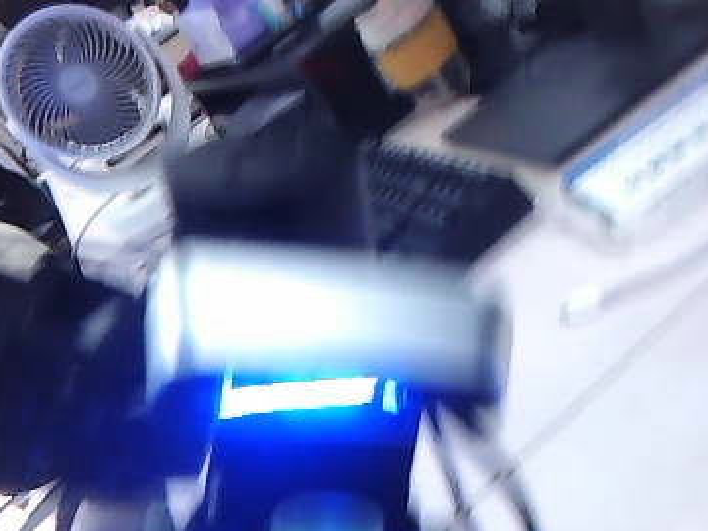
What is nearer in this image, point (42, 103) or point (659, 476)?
point (659, 476)

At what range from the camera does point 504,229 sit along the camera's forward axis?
640 millimetres

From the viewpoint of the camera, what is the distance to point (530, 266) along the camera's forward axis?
584 millimetres

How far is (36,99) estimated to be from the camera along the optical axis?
3.739 ft

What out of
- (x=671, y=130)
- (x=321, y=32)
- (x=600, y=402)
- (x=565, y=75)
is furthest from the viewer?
(x=321, y=32)

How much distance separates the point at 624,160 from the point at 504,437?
0.727 feet

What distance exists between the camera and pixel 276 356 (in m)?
0.161

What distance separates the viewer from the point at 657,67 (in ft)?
2.276

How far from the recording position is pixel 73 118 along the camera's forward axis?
115.7cm

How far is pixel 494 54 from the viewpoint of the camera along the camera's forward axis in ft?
3.214

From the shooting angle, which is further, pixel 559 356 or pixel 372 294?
pixel 559 356

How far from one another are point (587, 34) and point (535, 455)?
0.526 metres

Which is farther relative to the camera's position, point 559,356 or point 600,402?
point 559,356

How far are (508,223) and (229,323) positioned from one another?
50.0 centimetres

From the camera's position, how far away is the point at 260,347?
16.0 centimetres

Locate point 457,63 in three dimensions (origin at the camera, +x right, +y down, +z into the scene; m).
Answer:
(0.112, -0.218, 0.974)

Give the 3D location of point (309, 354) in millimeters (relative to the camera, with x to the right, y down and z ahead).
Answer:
(-8, 16, 161)

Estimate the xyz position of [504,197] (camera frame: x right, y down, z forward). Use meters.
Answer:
(0.108, -0.049, 0.636)

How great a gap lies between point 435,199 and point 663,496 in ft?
1.161

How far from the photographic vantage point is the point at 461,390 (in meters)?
0.168

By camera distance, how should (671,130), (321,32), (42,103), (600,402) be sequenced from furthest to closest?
(42,103) > (321,32) > (671,130) > (600,402)

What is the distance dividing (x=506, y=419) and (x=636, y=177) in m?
0.184

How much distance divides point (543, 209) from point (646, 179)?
0.110 meters
